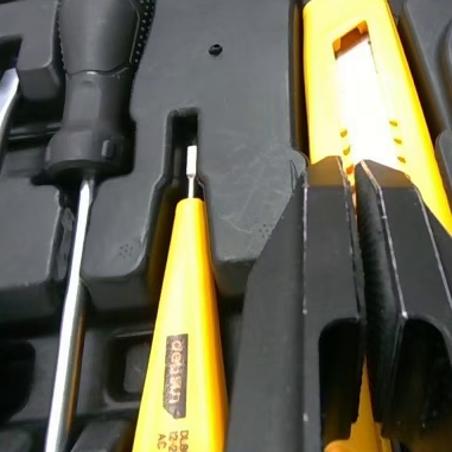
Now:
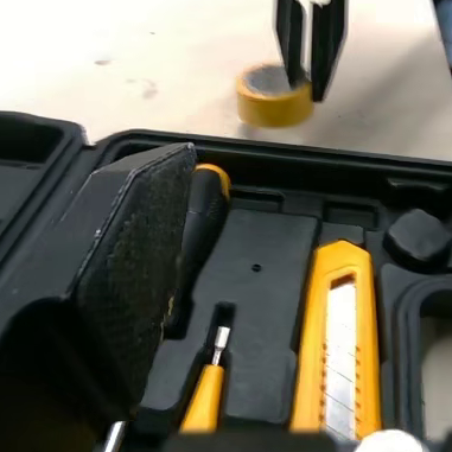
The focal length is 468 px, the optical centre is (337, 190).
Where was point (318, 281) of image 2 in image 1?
[314, 47]
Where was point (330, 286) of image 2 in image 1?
[333, 51]
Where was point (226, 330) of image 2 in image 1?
[194, 149]
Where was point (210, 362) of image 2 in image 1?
[185, 196]
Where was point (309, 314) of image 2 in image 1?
[309, 95]
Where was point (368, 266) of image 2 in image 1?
[384, 7]
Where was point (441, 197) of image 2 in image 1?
out of view
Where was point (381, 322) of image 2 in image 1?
[422, 79]
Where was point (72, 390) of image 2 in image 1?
on the gripper
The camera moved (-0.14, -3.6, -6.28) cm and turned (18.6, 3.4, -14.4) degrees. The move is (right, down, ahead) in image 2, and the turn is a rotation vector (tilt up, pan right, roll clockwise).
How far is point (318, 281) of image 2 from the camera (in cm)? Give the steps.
In image 1: (314, 47)
Lens distortion: small
With the camera's turn undone = (314, 47) rotated by (-18.6, -3.4, 14.4) degrees = (304, 197)
Shift in y = 197 - 281 = -84 px
Pixels from centre = 197 - 190 = 7 px
Depth = (focal length * move down - pixels from centre * move ahead) / shift = (468 * (-3.6) - 7 * (-6.28)) / (-84) = (-1684.8 - (-43.96)) / (-84) = -1640.84 / (-84) = 19.5 cm
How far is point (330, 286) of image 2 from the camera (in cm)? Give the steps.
In image 1: (333, 51)
Lens distortion: small
With the camera's turn undone = (333, 51) rotated by (-18.6, -3.4, 14.4) degrees = (321, 205)
Shift in y = 205 - 286 = -81 px
Pixels from centre = 205 - 190 = 15 px
Depth = (focal length * move down - pixels from centre * move ahead) / shift = (468 * (-3.6) - 15 * (-6.28)) / (-81) = (-1684.8 - (-94.2)) / (-81) = -1590.6 / (-81) = 19.6 cm
